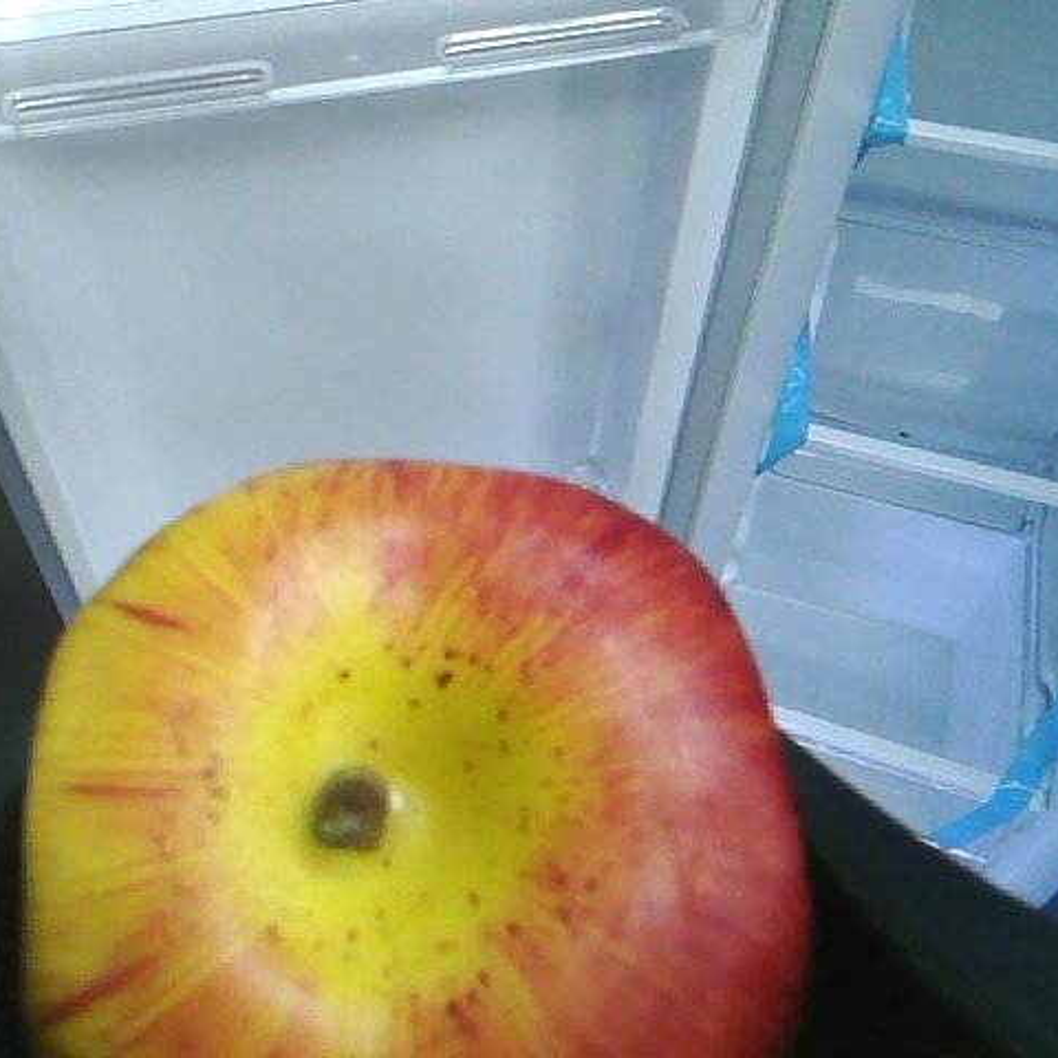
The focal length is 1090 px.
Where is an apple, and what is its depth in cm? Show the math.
Pixel: (411, 706)
Edge pixels: (31, 758), (781, 758)
Apparent size = 781 − 31 = 750 px
True size ≈ 6.0 cm
Depth = focal length × true size / apparent size = 1090 × 6.0 / 750 = 8.7 cm
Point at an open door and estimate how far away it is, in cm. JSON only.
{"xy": [344, 287], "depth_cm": 49.5}
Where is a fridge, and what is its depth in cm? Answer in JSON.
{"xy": [940, 552], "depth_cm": 114.2}
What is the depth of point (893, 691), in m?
1.194
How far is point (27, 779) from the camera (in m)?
0.090
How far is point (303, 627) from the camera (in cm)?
8.9
